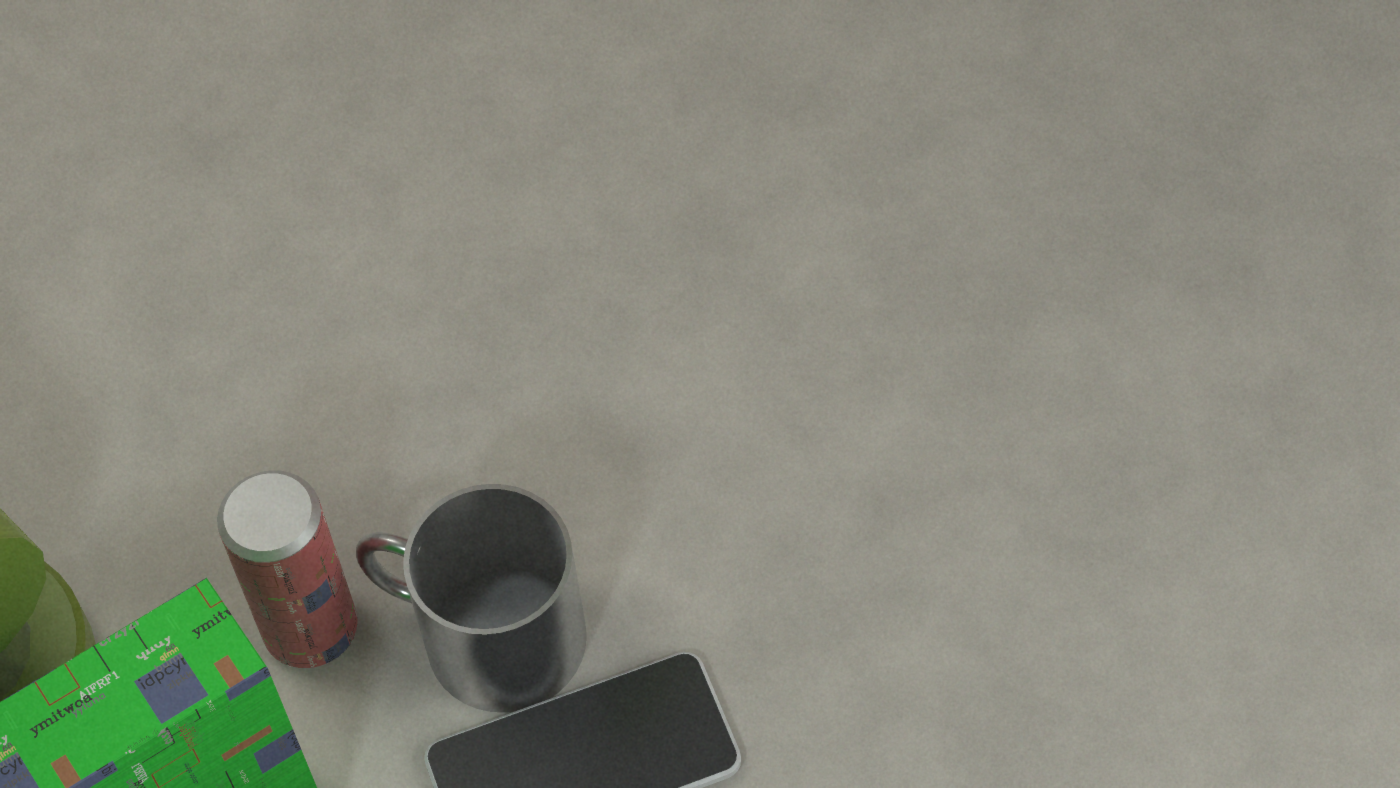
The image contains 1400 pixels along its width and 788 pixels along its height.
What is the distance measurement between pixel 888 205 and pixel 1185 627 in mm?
321

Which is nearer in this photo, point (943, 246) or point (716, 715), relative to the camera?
point (716, 715)

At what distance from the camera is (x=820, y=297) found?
5.233ft

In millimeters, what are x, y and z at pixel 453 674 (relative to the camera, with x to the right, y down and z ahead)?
(-131, 149, 1441)

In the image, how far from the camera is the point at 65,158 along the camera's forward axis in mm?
1670

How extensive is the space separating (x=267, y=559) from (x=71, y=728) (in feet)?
0.531

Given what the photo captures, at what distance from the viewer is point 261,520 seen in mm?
1380

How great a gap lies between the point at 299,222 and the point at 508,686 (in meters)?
0.355

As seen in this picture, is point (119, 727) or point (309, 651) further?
point (309, 651)

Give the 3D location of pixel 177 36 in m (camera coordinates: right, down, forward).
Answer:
(-0.330, -0.226, 1.716)

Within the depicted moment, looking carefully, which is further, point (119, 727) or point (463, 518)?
point (463, 518)

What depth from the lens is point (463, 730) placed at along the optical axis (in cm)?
145.4

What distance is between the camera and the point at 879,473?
1533 millimetres

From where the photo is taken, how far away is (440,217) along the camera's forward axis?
5.367ft

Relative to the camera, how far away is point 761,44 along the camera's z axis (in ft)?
5.556

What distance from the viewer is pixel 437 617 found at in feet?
4.561

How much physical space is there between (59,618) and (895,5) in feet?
2.097
